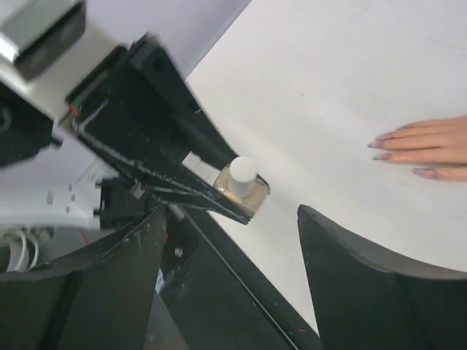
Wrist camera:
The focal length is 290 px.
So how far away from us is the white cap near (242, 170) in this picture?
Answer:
That's 15.7 cm.
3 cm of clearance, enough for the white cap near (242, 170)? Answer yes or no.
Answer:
Yes
